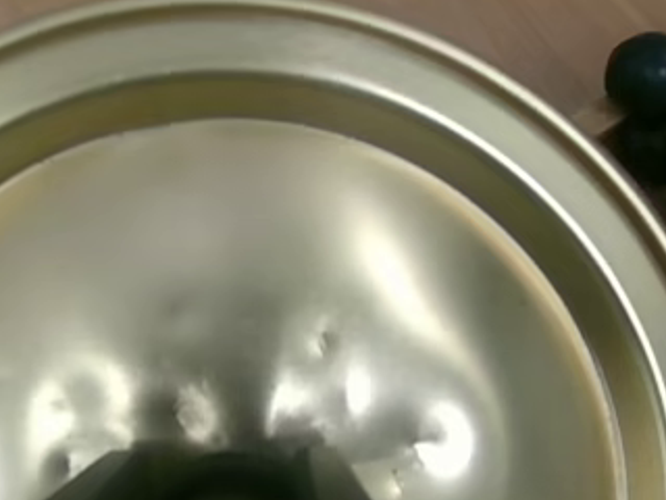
i need the depth for point x=517, y=28
(Unit: mm) Number only.
Answer:
250
i need the depth for point x=569, y=473
(Unit: mm) Number only.
Answer:
146
i need the depth for point x=571, y=219
(Unit: mm) Number only.
Answer:
148
i need the depth for point x=456, y=376
(Unit: mm) Number only.
Answer:
148
i need the depth for point x=375, y=3
(Unit: mm) Number only.
Answer:
251
i need the depth for point x=300, y=355
(Unit: mm) Number only.
Answer:
148
From point x=417, y=461, how far is point x=517, y=28, in mm? Number only.
Answer:
154
